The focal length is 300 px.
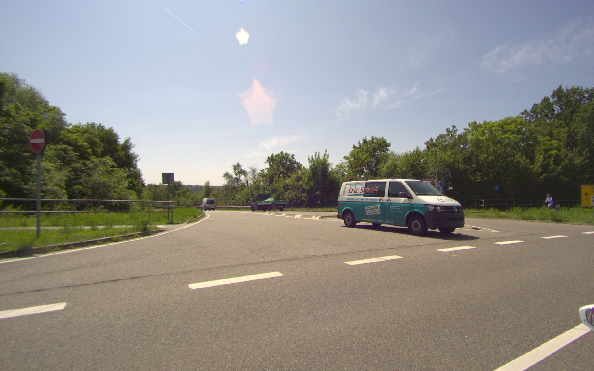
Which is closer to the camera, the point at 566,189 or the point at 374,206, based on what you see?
the point at 374,206

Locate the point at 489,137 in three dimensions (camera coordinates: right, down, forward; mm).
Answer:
(22385, -5730, 35914)

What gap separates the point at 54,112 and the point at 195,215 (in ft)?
65.5

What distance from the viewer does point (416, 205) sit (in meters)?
10.1

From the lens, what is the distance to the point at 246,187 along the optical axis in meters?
56.5

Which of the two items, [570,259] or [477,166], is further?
[477,166]

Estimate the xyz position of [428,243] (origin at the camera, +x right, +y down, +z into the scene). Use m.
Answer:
(3.48, 1.44, 8.20)

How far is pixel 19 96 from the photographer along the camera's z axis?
2630 cm

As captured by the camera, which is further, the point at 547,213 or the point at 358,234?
the point at 547,213

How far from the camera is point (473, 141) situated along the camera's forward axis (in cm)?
3615

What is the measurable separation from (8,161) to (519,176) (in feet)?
153

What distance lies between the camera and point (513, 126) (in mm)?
36519

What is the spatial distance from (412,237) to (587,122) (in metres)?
41.4

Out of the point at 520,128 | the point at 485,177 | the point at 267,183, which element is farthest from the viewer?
the point at 267,183

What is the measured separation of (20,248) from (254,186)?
49.3m

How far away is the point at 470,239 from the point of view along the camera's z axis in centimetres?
894

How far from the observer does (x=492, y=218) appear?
16.9 meters

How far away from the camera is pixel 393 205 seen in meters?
10.9

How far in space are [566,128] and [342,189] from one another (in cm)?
4007

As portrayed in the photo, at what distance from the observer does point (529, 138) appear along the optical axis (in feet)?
124

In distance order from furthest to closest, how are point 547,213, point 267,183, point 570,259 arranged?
1. point 267,183
2. point 547,213
3. point 570,259

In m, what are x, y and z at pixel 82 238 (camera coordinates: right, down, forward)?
(-5.81, 1.31, 8.16)

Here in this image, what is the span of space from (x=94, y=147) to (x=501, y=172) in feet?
148
